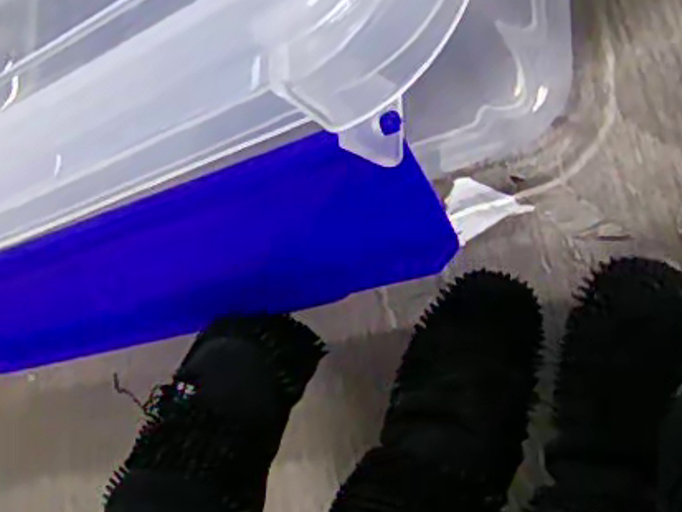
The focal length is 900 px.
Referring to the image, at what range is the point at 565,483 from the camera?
115 millimetres

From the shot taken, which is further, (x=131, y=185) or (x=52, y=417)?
(x=52, y=417)

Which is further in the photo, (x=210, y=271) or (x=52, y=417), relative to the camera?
(x=52, y=417)

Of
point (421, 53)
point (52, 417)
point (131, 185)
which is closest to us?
point (421, 53)

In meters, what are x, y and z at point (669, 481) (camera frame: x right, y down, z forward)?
(0.033, 0.023, 0.097)

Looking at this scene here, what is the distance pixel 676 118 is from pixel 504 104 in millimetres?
26

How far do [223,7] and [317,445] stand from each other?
9.3cm

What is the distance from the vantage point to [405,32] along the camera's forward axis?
10.2 cm

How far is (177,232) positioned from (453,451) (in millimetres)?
54

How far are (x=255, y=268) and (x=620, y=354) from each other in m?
0.057

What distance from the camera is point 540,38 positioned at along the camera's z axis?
146 millimetres

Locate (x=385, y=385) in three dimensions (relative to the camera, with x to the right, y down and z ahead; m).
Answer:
(0.008, 0.023, 0.165)

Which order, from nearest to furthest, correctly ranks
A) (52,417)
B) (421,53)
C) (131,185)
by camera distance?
(421,53), (131,185), (52,417)

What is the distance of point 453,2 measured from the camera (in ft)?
0.339

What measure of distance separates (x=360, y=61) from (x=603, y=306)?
2.02 inches

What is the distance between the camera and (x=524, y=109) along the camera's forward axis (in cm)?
14.9

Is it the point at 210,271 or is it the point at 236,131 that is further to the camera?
the point at 210,271

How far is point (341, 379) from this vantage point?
6.69 inches

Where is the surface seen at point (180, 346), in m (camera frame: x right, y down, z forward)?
(-0.035, 0.019, 0.194)

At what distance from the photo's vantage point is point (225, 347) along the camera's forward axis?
13.5 centimetres

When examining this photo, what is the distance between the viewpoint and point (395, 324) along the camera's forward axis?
0.166 metres

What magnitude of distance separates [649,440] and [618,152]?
52 millimetres

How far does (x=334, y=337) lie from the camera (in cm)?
17.3
